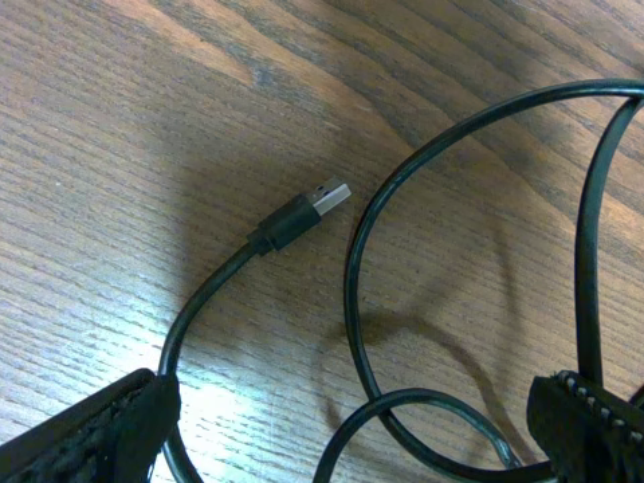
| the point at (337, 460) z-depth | 15.4cm |
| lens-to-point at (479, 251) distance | 15.5cm |
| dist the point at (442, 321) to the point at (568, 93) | 9.6cm |
